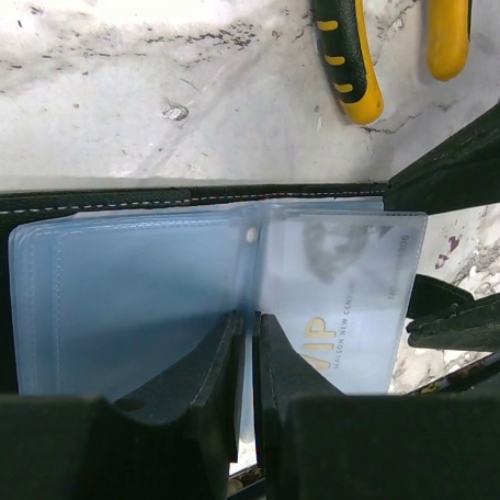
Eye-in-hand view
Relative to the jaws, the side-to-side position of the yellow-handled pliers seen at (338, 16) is 26 mm right.
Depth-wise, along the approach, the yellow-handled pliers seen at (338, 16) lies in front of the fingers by 47 mm.
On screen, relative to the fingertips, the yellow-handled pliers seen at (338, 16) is higher.
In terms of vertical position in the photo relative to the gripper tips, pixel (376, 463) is further down.
